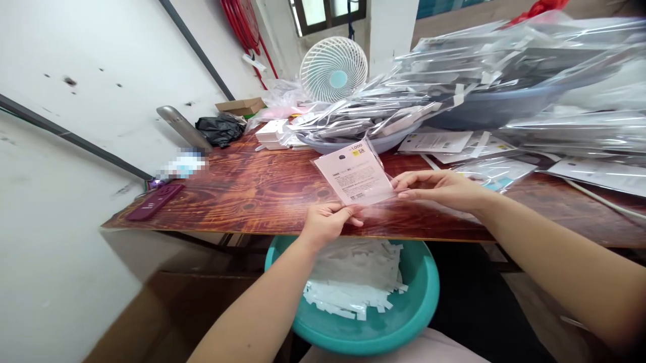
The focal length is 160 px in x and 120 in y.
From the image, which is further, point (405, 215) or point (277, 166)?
point (277, 166)

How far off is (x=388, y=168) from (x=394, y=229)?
20.7 cm

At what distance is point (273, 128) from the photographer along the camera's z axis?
58.6cm

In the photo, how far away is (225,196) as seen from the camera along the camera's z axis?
449mm

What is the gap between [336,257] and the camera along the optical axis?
375 mm

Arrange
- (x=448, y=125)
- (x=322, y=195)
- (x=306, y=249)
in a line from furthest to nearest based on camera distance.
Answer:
(x=448, y=125) > (x=322, y=195) > (x=306, y=249)

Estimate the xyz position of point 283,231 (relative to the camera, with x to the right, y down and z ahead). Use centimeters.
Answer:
(-6.5, 13.5, 32.1)

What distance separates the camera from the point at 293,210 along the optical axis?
360 mm

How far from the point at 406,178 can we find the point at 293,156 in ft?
1.292

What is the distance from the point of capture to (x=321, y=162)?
0.250 metres

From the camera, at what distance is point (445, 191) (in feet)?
0.728

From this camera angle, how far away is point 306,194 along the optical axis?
0.390m

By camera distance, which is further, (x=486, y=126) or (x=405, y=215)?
(x=486, y=126)

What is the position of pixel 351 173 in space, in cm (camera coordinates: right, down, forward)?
(5.7, -1.6, 25.1)

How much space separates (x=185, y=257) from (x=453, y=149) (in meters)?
1.076

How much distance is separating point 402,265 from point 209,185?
0.600m

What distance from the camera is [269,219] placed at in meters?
0.352

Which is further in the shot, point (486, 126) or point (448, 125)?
point (448, 125)

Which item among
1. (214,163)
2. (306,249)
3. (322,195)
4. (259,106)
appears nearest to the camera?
(306,249)

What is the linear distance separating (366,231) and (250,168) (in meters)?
0.449

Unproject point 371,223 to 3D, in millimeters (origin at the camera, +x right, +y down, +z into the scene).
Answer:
(104, 105, 296)

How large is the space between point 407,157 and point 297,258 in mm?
407

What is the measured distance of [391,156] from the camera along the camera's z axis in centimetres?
43.8
